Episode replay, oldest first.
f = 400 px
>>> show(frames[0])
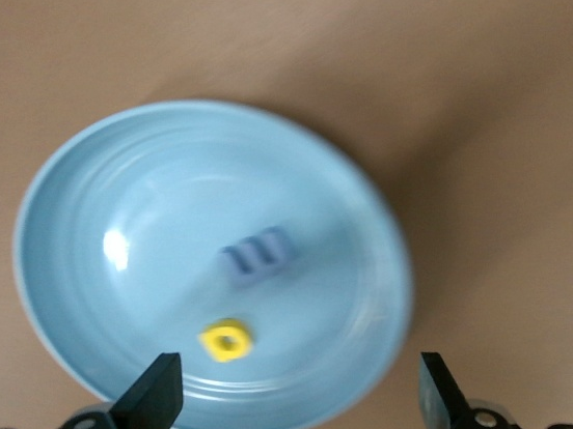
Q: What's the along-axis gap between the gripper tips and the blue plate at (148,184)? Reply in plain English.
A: 44 millimeters ahead.
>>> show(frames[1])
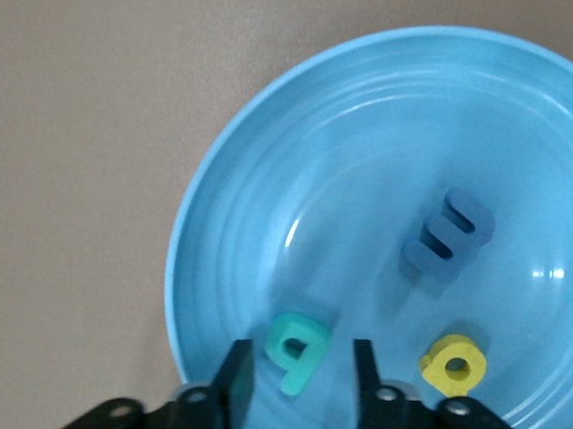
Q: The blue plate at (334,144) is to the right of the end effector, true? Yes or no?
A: yes
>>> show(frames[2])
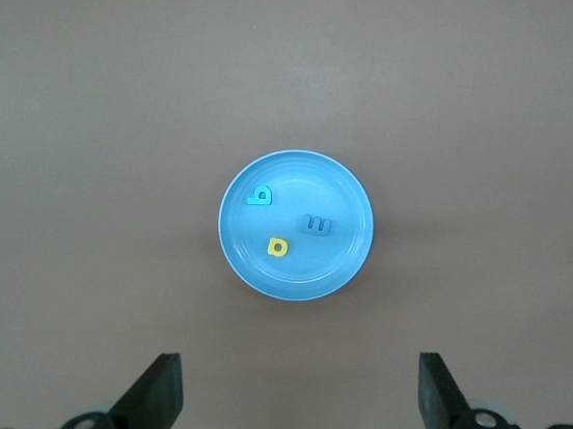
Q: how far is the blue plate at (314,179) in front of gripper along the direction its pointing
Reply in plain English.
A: 367 millimeters from the fingertips.
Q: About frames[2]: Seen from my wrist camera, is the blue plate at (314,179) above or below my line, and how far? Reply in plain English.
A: Target offset 69 millimeters up.
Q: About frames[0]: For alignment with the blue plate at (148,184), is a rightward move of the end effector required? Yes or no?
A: no
